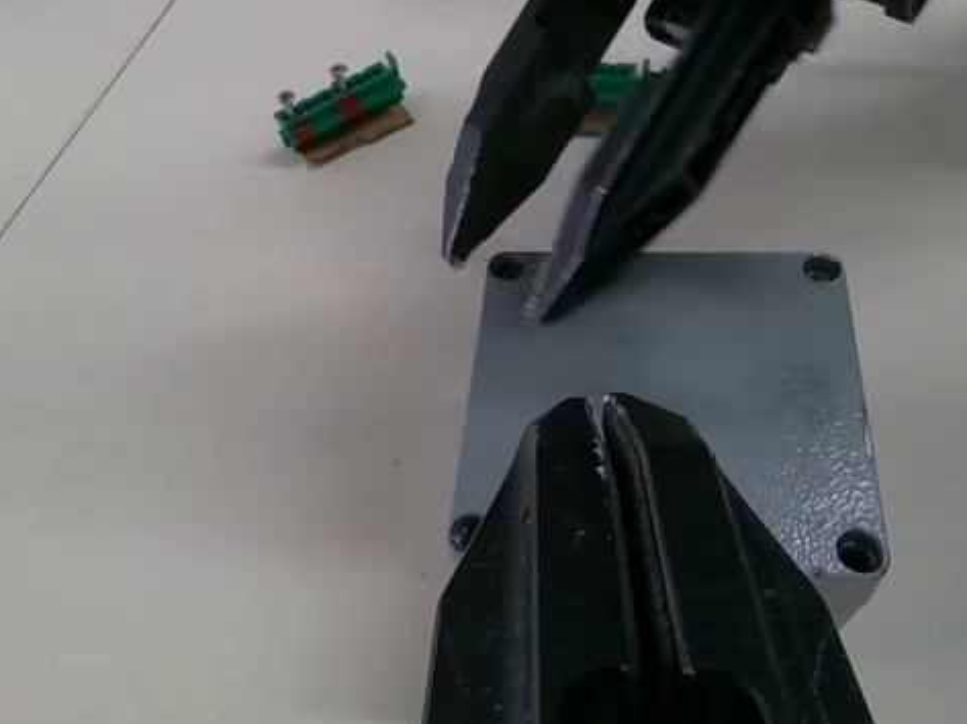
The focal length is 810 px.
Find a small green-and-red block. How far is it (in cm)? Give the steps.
Location: (340, 99)
Edge pixels: (278, 130), (397, 71)
Size in the image = √((397 − 278)² + (130 − 71)²) = 133 px
True size ≈ 4.8 cm
Depth = focal length × true size ÷ size in the image = 810 × 4.8 ÷ 133 = 29.2 cm
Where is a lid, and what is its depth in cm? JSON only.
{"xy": [747, 383], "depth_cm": 14.1}
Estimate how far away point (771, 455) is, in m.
0.134
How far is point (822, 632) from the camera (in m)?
0.061
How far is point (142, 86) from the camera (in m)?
0.335
